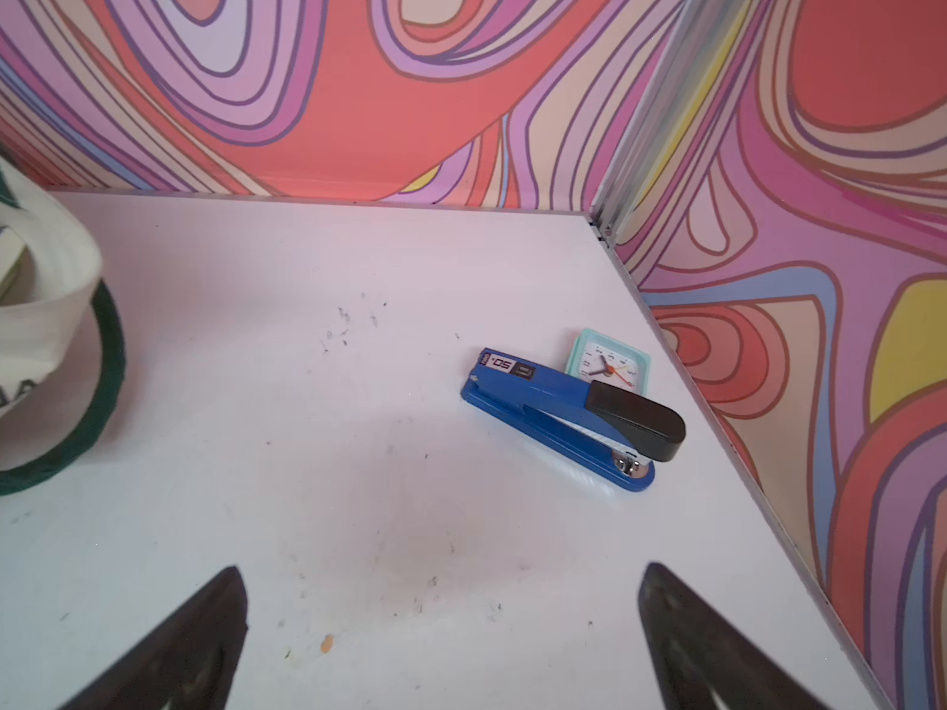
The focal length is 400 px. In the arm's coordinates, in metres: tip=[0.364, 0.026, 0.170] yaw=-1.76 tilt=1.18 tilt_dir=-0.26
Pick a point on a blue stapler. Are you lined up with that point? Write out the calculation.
Blue stapler: at (563, 410)
Spot straight below the gripper: (397, 666)
Gap right in the picture: about 0.100 m
Gap up in the picture: about 0.135 m
Picture right, in the arm's axes = (cos(yaw), sin(yaw)) = (cos(-1.76), sin(-1.76)) = (-0.188, -0.982)
Picture up, in the arm's axes = (-sin(yaw), cos(yaw)) = (0.982, -0.188)
Move = gap right * picture right + gap up * picture up = 0.100 * (-0.188, -0.982) + 0.135 * (0.982, -0.188) = (0.114, -0.124) m
Target = tip + move = (0.364, 0.026) + (0.114, -0.124) = (0.478, -0.098) m
Length of the move = sqrt(0.114^2 + (-0.124)^2) = 0.168 m
Lined up (within 0.02 m)? 0.168 >= 0.02, so no
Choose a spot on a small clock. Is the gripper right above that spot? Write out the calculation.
Small clock: at (613, 362)
Spot straight below the gripper: (397, 666)
Gap right in the picture: about 0.163 m
Gap up in the picture: about 0.199 m
Picture right, in the arm's axes = (cos(yaw), sin(yaw)) = (cos(-1.76), sin(-1.76)) = (-0.188, -0.982)
Picture up, in the arm's axes = (-sin(yaw), cos(yaw)) = (0.982, -0.188)
Move = gap right * picture right + gap up * picture up = 0.163 * (-0.188, -0.982) + 0.199 * (0.982, -0.188) = (0.165, -0.197) m
Target = tip + move = (0.364, 0.026) + (0.165, -0.197) = (0.529, -0.171) m
Length of the move = sqrt(0.165^2 + (-0.197)^2) = 0.257 m
Lined up (within 0.02 m)? 0.257 >= 0.02, so no
